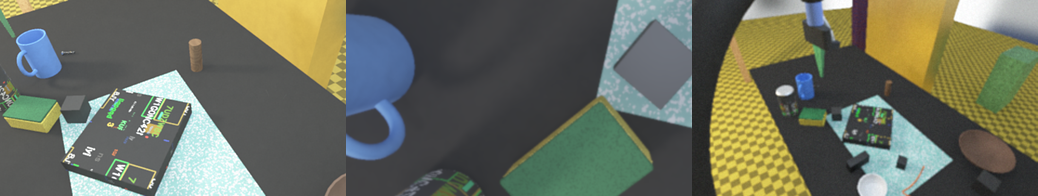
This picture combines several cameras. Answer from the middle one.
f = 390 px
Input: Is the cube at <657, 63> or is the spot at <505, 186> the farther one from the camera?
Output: spot at <505, 186>
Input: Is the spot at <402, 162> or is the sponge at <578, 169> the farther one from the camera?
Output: spot at <402, 162>
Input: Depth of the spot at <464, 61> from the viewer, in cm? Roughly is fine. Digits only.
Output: 33
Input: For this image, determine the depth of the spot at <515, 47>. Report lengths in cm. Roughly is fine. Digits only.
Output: 31
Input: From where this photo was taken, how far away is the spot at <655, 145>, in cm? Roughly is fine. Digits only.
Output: 30
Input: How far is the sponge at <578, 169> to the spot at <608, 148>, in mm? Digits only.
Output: 27
